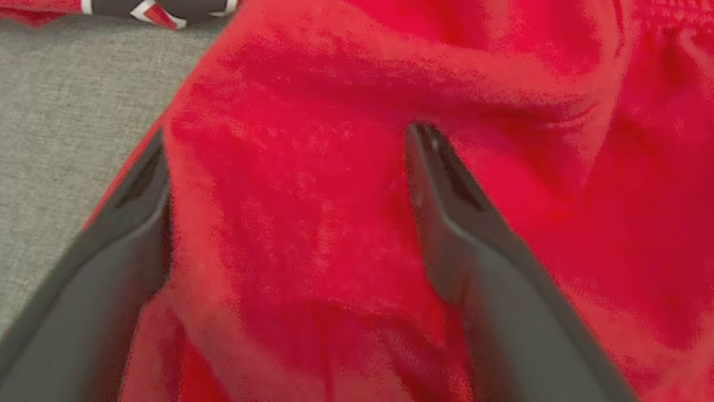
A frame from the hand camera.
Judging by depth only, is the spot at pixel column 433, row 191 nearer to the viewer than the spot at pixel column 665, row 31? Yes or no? Yes.
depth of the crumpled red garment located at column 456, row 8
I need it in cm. 9.5
